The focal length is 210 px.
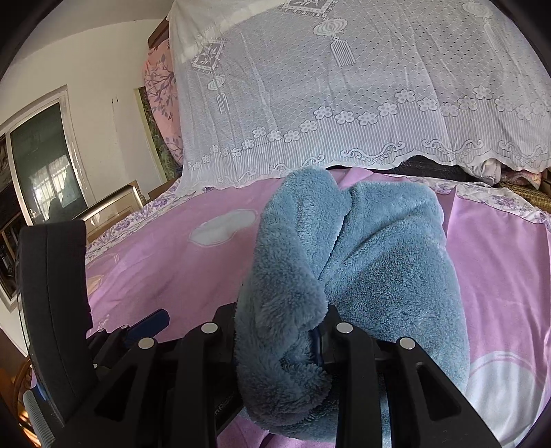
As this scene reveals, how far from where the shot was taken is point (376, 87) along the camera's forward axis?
1.277 ft

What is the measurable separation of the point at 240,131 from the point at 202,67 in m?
0.341

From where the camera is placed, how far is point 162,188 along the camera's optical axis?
1359 mm

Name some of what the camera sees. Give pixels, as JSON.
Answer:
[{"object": "garment", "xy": [361, 248]}, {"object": "window", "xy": [41, 165]}]

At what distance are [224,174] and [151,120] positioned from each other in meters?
1.037

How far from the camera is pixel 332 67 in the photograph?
16.25 inches

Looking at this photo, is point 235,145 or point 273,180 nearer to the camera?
point 273,180

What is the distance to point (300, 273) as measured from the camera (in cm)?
8.5

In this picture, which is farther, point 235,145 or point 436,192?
point 235,145

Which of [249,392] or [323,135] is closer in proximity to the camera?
[249,392]

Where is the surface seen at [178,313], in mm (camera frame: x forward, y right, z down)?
(252, -134, 107)

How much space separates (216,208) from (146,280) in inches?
11.06

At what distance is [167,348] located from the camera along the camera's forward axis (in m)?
0.069

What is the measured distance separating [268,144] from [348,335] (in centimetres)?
64.0

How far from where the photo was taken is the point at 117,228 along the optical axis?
0.664m

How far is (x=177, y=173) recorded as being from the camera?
4.674ft

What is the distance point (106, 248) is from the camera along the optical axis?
0.545 meters

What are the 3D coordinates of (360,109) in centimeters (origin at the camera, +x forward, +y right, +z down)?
(44.6, 21.4, -32.2)
